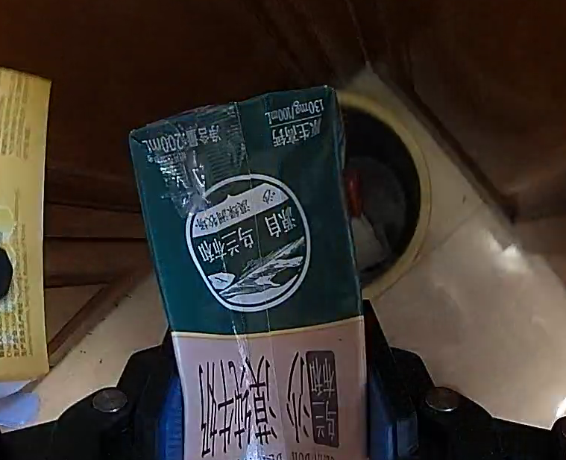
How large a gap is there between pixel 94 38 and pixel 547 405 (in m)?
0.736

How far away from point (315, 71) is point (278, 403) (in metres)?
0.587

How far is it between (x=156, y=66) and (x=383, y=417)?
0.392 m

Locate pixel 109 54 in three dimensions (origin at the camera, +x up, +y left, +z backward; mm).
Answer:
(143, 142, -339)

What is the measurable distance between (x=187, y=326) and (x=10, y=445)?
0.043m

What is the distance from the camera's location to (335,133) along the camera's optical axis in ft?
0.281

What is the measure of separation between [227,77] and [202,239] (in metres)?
0.439

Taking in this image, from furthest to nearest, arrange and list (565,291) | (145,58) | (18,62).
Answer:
(565,291) → (145,58) → (18,62)

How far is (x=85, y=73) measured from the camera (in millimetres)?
337

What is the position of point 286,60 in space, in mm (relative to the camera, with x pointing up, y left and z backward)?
(209, -5, -541)

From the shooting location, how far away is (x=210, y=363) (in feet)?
0.292

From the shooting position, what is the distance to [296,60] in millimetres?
555

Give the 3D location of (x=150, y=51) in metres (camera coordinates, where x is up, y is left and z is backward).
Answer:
(0.156, 0.116, -0.372)

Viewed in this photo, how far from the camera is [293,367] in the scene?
3.45 inches

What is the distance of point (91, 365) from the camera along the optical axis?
92.0 cm

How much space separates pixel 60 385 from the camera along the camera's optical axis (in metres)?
0.952

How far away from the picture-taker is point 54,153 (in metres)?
0.393

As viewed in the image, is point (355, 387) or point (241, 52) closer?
point (355, 387)

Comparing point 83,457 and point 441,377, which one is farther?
point 441,377

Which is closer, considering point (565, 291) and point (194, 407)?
point (194, 407)

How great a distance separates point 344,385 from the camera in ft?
0.282

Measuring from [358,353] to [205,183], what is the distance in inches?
1.76

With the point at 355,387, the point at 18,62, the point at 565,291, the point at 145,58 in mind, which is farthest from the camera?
the point at 565,291
